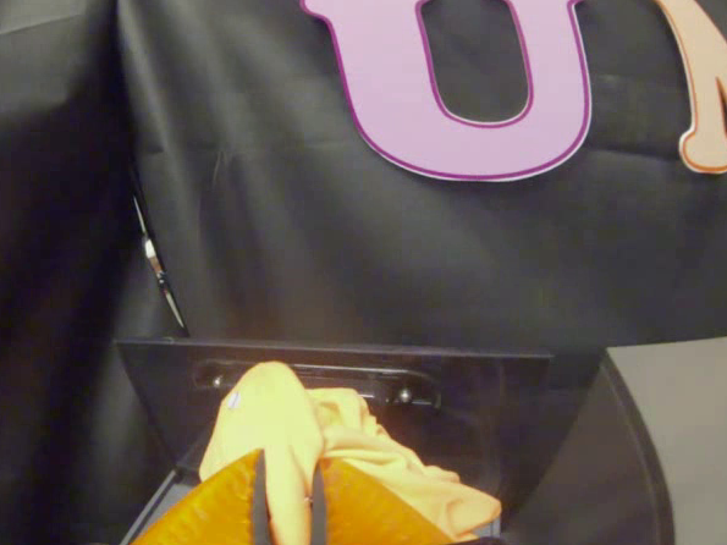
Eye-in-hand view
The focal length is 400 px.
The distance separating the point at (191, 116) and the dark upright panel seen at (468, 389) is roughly 42.0cm.
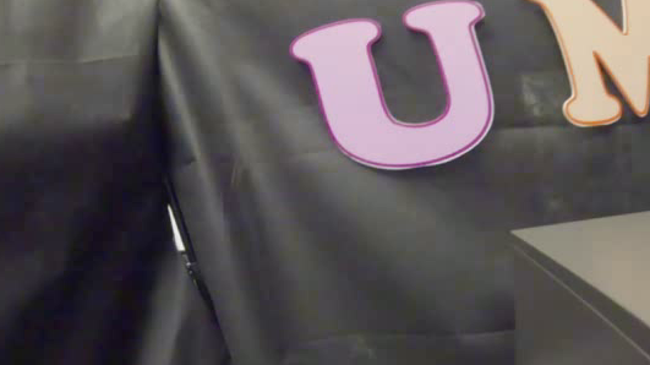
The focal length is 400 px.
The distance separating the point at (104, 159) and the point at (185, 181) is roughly 7.8cm.
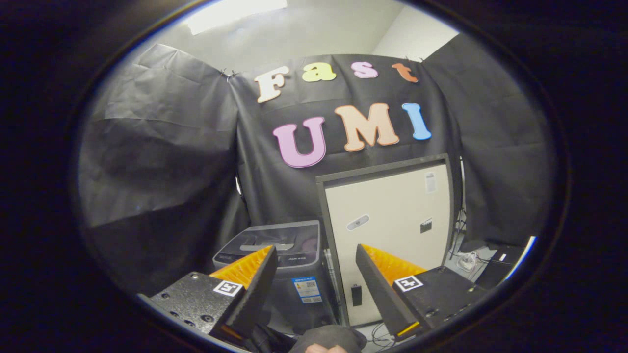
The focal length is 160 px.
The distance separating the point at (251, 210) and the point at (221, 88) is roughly 46.4cm.
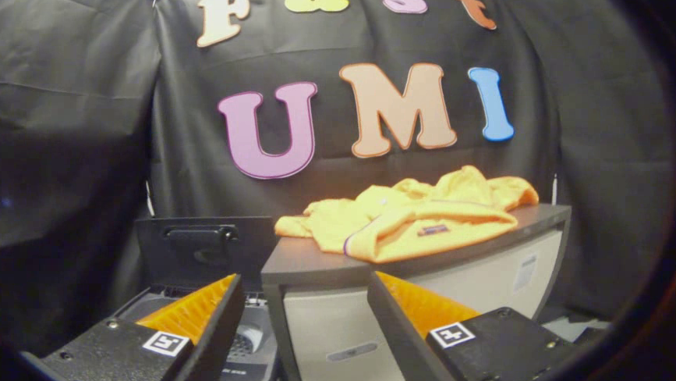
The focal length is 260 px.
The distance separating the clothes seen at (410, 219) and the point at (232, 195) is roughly 59.8cm.
